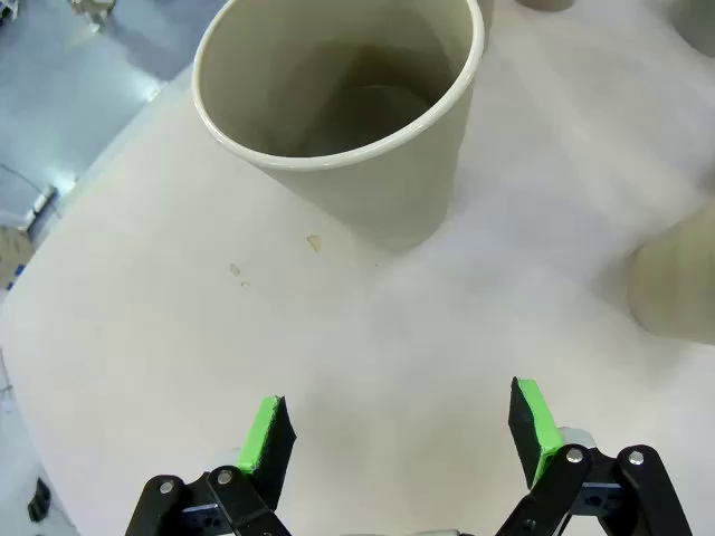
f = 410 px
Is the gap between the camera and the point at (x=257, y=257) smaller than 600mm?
Yes
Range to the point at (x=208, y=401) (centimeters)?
Estimated at 26.2cm.
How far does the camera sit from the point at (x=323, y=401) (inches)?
9.7in or so.
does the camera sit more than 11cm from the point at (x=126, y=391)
Yes
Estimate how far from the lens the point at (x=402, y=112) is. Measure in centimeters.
About 20.5cm.
